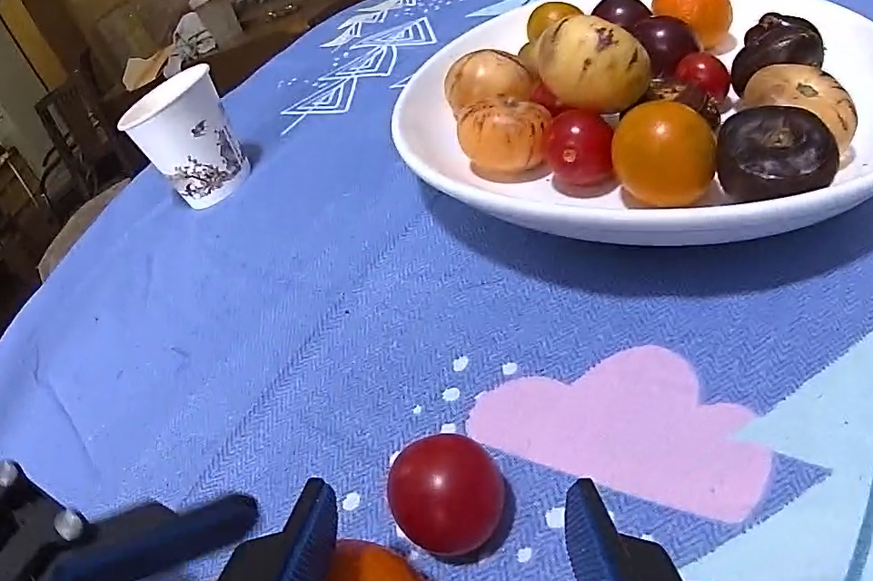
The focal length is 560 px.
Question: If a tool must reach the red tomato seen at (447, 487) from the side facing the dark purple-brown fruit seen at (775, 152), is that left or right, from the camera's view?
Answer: right

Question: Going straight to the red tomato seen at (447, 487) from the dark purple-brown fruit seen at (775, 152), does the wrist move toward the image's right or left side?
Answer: left

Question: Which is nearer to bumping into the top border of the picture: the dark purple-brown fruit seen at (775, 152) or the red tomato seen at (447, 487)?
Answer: the dark purple-brown fruit

